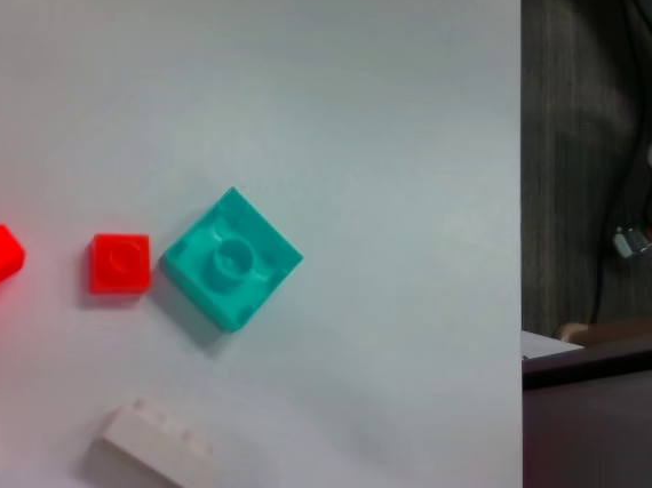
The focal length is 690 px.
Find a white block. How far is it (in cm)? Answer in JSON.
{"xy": [140, 430], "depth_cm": 18.6}
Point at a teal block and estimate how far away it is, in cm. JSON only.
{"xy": [231, 260], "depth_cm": 21.7}
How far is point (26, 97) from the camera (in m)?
0.21
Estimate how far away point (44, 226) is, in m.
0.20
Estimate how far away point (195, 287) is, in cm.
20.7
